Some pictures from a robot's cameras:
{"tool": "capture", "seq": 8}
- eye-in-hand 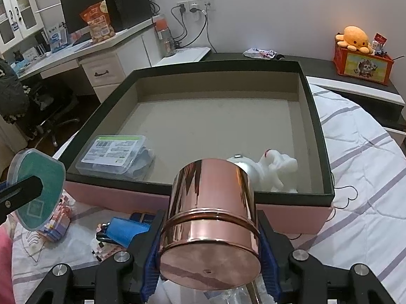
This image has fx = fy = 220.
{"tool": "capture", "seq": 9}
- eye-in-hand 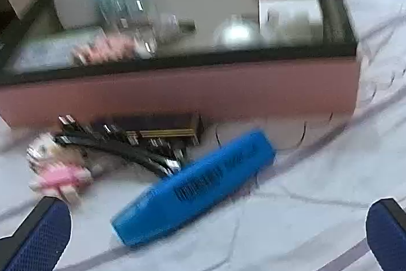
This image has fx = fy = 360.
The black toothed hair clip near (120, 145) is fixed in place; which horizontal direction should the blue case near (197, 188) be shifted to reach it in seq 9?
left
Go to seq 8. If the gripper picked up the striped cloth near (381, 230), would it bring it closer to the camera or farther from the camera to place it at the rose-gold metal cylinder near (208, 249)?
closer
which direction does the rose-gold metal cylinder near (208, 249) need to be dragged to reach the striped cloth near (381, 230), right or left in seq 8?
right
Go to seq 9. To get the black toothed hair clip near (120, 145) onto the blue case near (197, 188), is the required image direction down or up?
down
